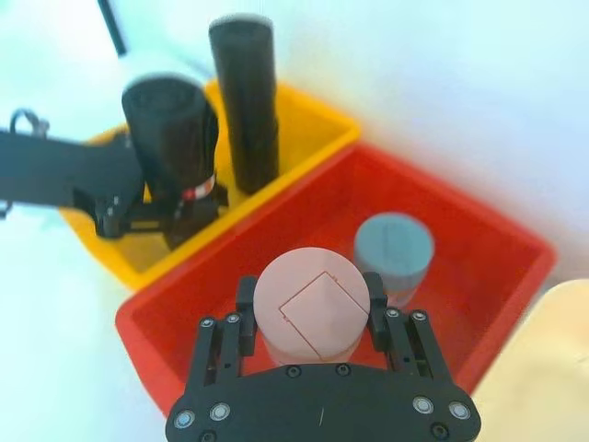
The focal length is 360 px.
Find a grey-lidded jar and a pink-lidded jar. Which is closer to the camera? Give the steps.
Grey-lidded jar: at (393, 248), depth ≈ 23.0 cm
Pink-lidded jar: at (310, 309), depth ≈ 15.2 cm
Depths: 15.2 < 23.0
Answer: pink-lidded jar
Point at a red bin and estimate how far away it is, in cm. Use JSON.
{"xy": [478, 277], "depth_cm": 28.8}
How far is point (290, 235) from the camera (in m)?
0.315
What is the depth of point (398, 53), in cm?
30.5
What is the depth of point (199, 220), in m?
0.267
